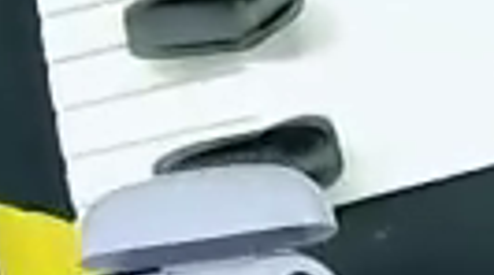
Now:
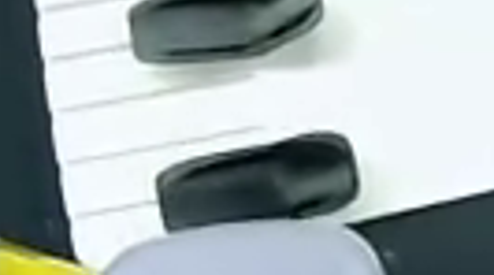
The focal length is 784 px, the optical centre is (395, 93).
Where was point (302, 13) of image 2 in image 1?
[284, 4]
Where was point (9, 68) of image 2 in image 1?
[13, 71]
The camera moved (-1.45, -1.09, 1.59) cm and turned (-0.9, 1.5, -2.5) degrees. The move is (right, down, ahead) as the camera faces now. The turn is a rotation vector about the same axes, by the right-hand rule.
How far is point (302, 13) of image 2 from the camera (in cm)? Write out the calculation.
In image 1: (284, 4)
Lens distortion: small
Without the rotation = (284, 4) rotated by (0.9, -1.5, 2.5) degrees = (267, -14)
Parallax in x = 267 - 302 = -35 px
Pixels from centre = 267 - 395 = -128 px
Depth = (focal length · move right - pixels from centre · move ahead) / parallax = (784 · (-1.45) - (-128) · 1.59) / (-35) = (-1136.8 - (-203.52)) / (-35) = -933.28 / (-35) = 26.7 cm
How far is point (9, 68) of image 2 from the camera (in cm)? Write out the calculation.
In image 1: (13, 71)
Lens distortion: too large to triangulate
Depth by eye ≈ 28.2 cm
